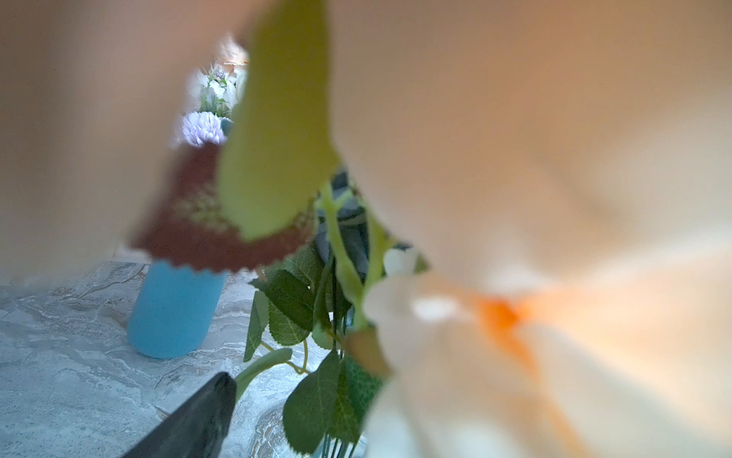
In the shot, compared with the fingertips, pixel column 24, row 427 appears lower.
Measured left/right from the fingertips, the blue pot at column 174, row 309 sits 23.1 centimeters left.
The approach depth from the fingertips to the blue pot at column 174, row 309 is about 19.4 centimeters.
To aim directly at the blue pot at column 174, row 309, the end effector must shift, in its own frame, down.
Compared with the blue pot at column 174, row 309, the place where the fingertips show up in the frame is lower.
